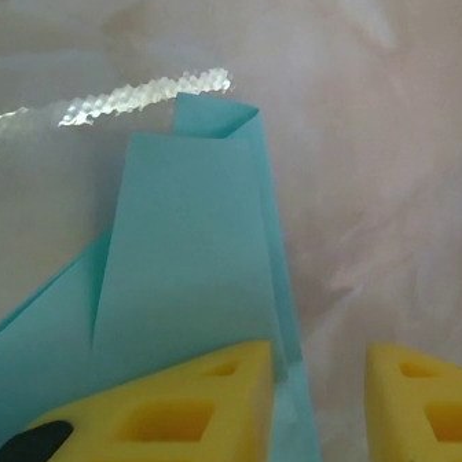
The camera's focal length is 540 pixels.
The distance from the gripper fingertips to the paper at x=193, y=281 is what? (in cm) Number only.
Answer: 2.8
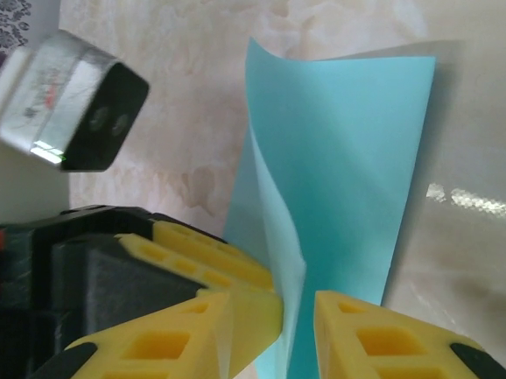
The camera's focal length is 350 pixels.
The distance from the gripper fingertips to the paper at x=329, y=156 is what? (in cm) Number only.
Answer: 6.4
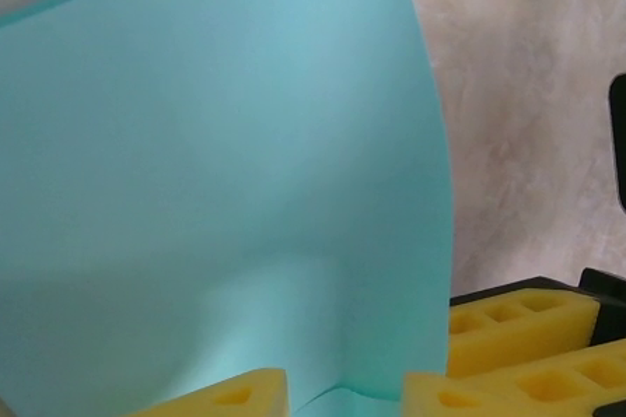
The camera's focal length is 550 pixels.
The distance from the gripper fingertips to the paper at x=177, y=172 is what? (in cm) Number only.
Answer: 4.8
